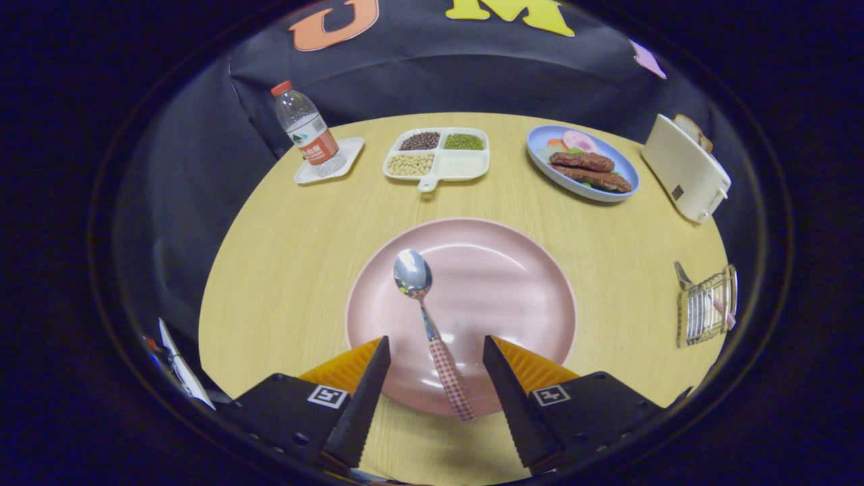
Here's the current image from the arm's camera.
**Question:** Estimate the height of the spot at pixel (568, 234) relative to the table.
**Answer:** 0.0 centimeters

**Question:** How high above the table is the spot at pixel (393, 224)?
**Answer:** 0.0 centimeters

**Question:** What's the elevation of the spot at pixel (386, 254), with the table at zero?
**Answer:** 2.5 centimeters

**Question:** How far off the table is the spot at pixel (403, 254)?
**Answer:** 1.8 centimeters

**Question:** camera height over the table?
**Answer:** 21.4 centimeters

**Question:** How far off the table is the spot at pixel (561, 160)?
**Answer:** 3.8 centimeters

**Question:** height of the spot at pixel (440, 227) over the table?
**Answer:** 2.3 centimeters

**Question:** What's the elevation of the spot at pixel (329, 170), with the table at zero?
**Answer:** 1.5 centimeters

